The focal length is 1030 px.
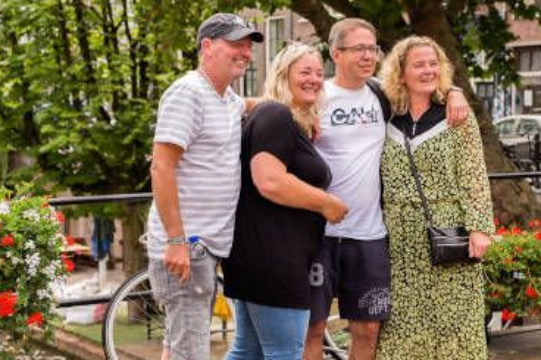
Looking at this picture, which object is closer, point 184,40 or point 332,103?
point 332,103

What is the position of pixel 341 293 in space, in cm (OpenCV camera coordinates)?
(34, 53, 483)

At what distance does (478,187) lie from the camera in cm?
489

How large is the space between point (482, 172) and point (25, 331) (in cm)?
239

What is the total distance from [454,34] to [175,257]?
9752mm

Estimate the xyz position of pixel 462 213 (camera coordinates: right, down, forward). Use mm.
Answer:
(922, 162, 4892)

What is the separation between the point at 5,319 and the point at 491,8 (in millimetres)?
10500

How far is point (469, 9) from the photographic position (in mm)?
13999

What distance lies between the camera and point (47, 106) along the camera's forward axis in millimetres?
17511

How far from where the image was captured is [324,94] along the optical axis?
15.2 ft

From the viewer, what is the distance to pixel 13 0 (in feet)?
54.7

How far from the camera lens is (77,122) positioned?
17130mm

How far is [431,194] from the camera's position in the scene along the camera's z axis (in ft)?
16.0

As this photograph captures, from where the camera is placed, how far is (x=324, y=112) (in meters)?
4.68

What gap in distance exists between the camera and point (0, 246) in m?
5.04

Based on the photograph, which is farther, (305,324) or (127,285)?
(127,285)

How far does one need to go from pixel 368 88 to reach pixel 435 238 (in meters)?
0.78

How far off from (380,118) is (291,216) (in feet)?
2.66

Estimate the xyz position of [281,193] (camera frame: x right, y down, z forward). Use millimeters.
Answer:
(45, 54, 4211)

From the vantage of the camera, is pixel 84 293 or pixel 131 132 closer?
pixel 131 132

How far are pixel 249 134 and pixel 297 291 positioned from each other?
69 centimetres

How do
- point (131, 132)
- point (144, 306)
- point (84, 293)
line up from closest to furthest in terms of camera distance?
point (144, 306) < point (131, 132) < point (84, 293)

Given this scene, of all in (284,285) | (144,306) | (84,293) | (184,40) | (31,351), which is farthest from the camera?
(84,293)
